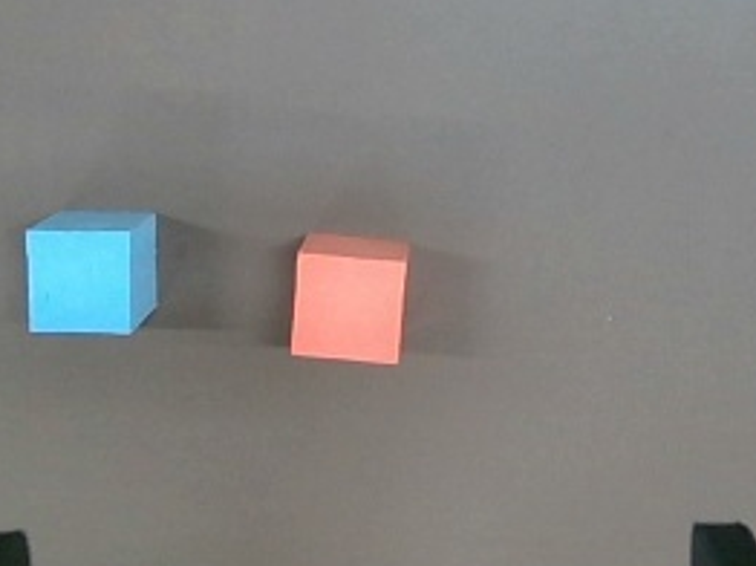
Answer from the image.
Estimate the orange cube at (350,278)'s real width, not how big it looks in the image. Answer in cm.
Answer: 6.0 centimetres
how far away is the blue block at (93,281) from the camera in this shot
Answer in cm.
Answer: 62.6 centimetres
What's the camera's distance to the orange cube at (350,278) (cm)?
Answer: 63.0 centimetres
